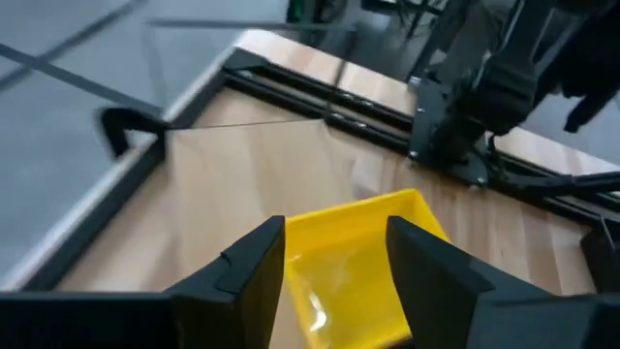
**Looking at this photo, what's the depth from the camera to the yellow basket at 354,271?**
311 mm.

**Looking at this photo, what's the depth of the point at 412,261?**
84 mm.

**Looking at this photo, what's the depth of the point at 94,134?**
1386 mm.

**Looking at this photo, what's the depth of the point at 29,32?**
1660 mm.

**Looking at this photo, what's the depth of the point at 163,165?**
391 mm.

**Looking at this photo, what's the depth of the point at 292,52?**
567 mm.

